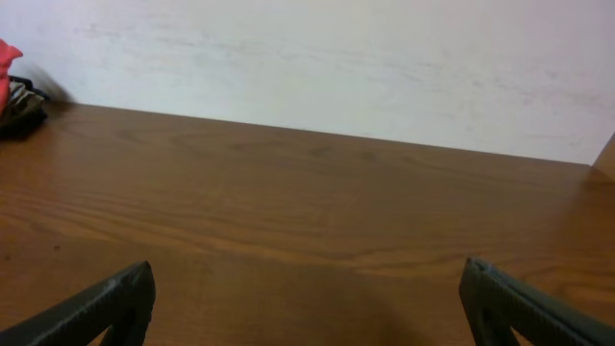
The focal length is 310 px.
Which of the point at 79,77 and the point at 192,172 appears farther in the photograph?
the point at 79,77

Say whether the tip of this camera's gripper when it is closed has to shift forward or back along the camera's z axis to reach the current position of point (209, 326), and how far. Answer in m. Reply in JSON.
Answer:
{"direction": "forward", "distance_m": 0.159}

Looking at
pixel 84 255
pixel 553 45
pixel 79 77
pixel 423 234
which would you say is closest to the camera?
pixel 84 255

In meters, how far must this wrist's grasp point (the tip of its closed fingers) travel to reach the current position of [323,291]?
0.215

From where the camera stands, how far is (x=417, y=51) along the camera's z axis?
0.507 m

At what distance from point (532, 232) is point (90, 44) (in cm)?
75.9

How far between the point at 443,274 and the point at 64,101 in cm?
72.8

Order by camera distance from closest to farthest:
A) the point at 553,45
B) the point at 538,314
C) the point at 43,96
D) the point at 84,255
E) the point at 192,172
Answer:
1. the point at 538,314
2. the point at 84,255
3. the point at 192,172
4. the point at 553,45
5. the point at 43,96

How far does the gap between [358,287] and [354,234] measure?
7.4cm

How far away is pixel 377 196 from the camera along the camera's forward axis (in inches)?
17.13

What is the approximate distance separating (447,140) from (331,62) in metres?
0.259

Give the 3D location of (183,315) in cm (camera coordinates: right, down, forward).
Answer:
(-10.2, 12.0, 25.9)

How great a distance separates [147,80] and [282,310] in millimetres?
501

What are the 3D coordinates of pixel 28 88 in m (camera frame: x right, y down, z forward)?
(-0.450, -0.135, 0.502)

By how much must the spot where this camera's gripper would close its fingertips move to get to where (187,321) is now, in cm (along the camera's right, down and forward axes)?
(-9.6, 8.8, 16.0)

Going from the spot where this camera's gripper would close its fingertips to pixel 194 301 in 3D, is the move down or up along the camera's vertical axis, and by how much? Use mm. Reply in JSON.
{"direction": "down", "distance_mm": 79}

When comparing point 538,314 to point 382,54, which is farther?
point 382,54

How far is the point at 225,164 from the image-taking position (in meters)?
0.470

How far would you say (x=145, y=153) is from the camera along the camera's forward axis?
47.4cm

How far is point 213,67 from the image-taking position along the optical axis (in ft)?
1.811

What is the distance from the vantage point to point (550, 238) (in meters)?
0.393

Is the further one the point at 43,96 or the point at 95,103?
the point at 95,103

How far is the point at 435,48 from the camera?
1.646 ft

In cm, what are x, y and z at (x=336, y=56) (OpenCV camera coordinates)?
(5.4, -19.4, 52.3)

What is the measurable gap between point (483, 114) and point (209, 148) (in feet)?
1.567

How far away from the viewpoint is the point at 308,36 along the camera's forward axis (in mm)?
512

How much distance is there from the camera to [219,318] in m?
0.260
